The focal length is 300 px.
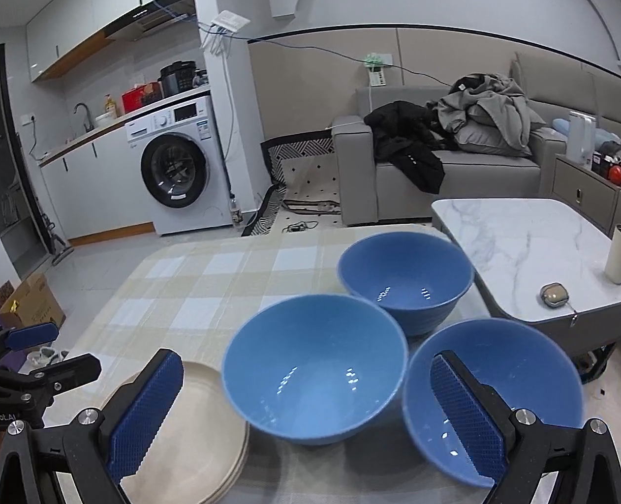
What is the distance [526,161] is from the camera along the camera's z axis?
1.46 m

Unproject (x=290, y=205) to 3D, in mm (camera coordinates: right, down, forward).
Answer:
(-145, -344, 2202)

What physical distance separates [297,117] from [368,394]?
89.80 inches

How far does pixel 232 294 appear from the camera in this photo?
1.768 ft

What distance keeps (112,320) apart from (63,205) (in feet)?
8.92

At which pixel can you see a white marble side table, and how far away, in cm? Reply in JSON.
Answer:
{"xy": [538, 249], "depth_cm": 68.2}

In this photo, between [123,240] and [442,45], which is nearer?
[442,45]

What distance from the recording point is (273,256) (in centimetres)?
63.9

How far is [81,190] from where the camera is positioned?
2116 mm

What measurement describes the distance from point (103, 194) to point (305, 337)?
101.73 inches

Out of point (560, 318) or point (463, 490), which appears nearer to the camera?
point (463, 490)

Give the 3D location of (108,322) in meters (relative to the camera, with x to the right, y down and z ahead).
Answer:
(-0.415, 0.139, 0.504)

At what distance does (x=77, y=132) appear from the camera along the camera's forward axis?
2272 mm

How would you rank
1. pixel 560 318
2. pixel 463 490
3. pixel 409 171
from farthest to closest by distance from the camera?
pixel 409 171 > pixel 560 318 > pixel 463 490

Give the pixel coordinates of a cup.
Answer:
(619, 260)

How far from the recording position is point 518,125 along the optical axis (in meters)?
1.40

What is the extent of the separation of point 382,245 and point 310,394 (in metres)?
0.25

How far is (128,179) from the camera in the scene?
6.676 feet

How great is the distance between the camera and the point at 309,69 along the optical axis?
2.00 meters
